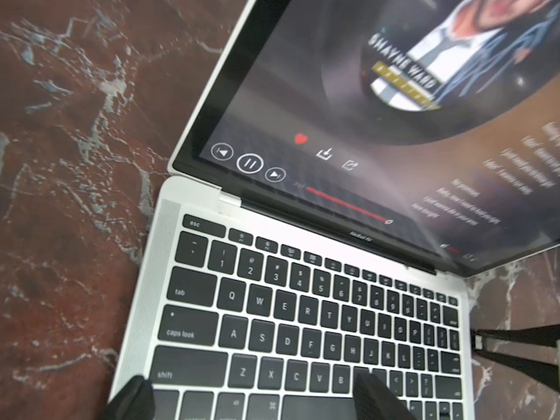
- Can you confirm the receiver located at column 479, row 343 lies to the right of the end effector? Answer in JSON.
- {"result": true}
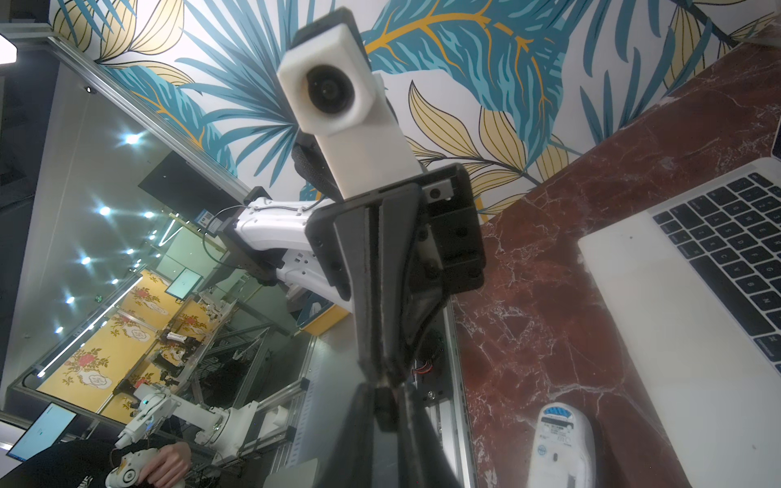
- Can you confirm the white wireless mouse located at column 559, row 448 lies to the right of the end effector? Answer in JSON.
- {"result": true}
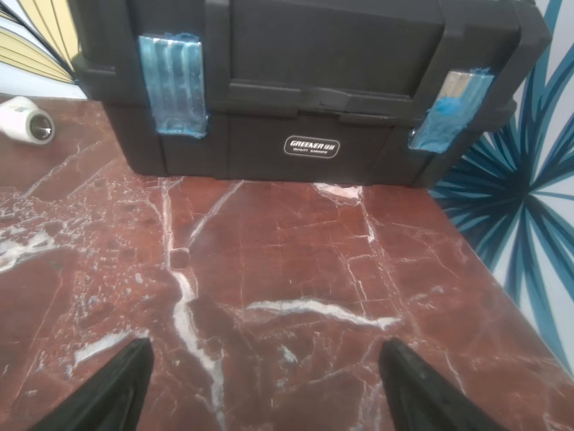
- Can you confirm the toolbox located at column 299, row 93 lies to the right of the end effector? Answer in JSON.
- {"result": true}
